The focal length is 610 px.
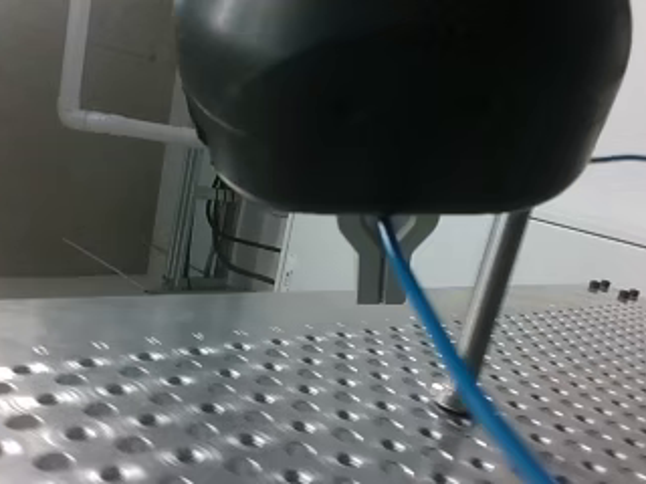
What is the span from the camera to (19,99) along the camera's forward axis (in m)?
2.143

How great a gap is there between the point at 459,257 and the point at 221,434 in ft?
3.828

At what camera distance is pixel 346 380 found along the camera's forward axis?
0.231 meters

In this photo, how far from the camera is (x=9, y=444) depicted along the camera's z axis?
14.6 centimetres

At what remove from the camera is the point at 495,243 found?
0.707 ft

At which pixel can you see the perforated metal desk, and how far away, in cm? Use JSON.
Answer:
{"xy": [154, 402], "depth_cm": 18.1}

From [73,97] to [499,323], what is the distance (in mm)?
1508

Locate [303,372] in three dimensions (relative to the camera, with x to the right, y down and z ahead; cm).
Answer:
(-0.7, 4.9, 23.1)

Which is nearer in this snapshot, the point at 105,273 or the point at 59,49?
the point at 59,49

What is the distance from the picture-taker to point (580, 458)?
0.677ft

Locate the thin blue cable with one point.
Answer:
(435, 337)

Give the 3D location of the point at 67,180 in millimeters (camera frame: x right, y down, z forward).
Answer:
(-955, -230, 2335)

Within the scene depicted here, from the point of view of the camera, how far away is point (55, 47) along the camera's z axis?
2.184 m

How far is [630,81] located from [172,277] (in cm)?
140.4

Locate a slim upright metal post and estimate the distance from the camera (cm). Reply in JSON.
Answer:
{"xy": [485, 293], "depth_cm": 21.6}

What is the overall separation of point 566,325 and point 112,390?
322 mm

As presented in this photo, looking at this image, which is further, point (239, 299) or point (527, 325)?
point (527, 325)

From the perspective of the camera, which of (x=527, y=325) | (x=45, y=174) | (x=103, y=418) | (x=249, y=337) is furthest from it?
(x=45, y=174)

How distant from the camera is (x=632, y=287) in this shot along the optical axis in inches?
41.18

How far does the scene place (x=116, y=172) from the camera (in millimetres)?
2464
